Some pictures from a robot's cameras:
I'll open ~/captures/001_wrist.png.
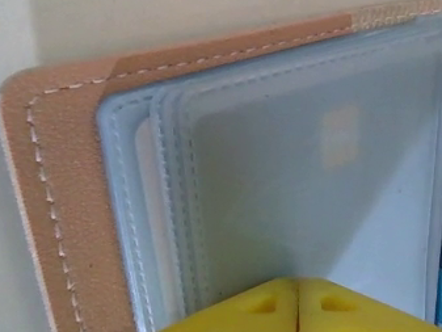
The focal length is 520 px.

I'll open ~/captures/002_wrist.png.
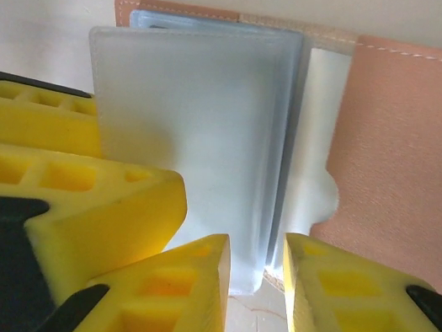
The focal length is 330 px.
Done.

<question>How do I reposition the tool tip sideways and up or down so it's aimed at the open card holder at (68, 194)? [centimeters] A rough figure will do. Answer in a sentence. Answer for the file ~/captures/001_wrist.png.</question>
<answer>Depth aside, aligning with the open card holder at (68, 194) needs a move of 3 cm to the left and 3 cm up.</answer>
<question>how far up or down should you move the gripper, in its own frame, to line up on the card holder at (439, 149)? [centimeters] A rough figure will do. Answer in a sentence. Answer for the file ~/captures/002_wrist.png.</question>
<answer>In the end effector's frame, the card holder at (439, 149)'s up/down displacement from the approach line is 3 cm up.</answer>
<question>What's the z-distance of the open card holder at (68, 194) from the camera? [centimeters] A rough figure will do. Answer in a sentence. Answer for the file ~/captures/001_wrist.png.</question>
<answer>In camera coordinates, the open card holder at (68, 194) has a depth of 7 cm.</answer>
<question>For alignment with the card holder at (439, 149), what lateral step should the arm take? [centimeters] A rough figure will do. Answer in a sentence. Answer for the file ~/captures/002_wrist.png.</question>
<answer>To be in line with the card holder at (439, 149), the fingertips should slide 5 cm to the right.</answer>
